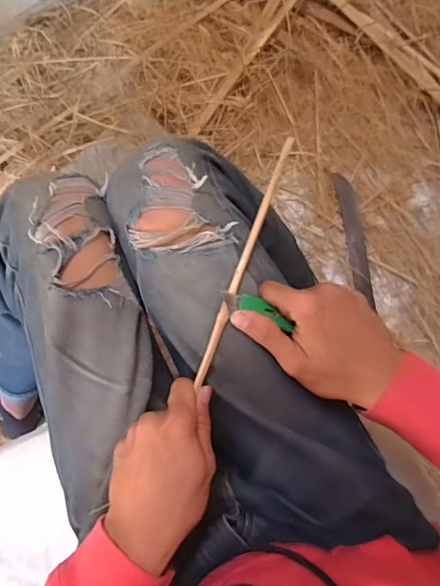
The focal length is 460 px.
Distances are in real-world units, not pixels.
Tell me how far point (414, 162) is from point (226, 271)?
0.721 meters

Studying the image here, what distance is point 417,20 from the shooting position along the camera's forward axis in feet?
3.313

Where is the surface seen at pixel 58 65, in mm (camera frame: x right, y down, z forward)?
(-343, -482, 926)

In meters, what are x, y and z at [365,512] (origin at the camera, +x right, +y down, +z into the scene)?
(0.124, 0.189, 0.429)

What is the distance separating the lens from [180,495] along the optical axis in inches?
14.14

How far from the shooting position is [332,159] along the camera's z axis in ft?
3.139

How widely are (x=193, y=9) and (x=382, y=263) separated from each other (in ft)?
2.152

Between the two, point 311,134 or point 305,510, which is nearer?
point 305,510

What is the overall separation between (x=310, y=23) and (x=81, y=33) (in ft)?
1.546

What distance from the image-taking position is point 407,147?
97.4 centimetres

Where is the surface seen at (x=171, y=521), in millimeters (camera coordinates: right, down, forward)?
(-38, 168, 351)

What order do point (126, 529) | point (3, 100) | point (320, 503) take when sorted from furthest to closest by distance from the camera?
point (3, 100) > point (320, 503) > point (126, 529)

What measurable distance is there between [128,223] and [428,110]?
2.694ft

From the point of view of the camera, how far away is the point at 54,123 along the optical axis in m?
0.881

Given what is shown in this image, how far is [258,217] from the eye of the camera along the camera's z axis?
425mm

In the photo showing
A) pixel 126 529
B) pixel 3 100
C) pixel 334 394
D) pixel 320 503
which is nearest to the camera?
pixel 126 529

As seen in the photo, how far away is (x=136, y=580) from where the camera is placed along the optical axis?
343 mm

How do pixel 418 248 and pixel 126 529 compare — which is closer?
pixel 126 529

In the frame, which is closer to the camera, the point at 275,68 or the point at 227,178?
the point at 227,178

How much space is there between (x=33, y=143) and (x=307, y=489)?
0.784 meters

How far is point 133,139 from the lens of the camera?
86.2cm

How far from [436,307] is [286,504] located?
58.7cm

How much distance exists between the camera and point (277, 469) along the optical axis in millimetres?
450
